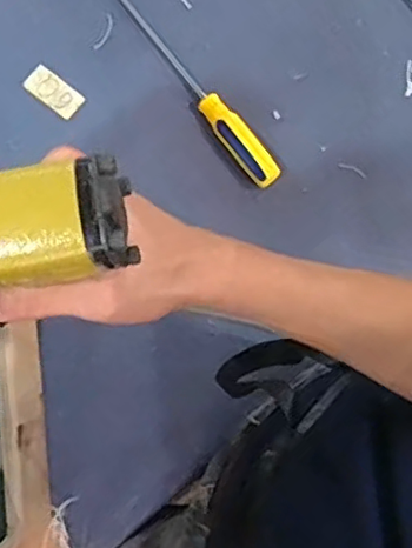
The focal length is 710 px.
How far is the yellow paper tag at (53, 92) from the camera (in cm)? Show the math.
Endpoints: (30, 73), (78, 111)
Real span ≈ 6.6 cm
Span in the image = √((78 − 30)² + (111 − 73)²) = 61 px
Distance = focal length × real span ÷ span in the image = 710 × 6.6 ÷ 61 = 76.8 cm
